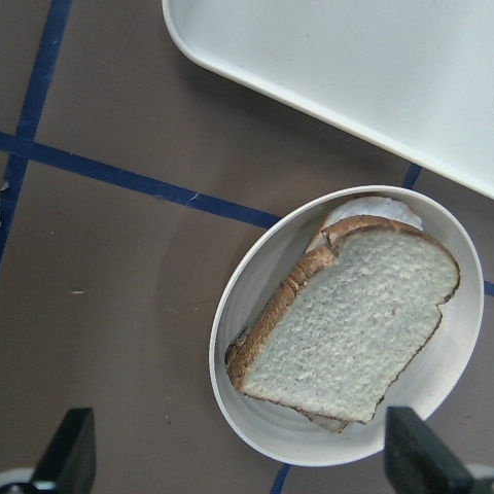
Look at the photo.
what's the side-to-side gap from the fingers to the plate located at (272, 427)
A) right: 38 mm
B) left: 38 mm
A
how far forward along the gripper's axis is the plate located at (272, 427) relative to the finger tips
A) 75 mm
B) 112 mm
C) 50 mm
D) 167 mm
D
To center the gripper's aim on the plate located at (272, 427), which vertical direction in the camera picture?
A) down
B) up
A
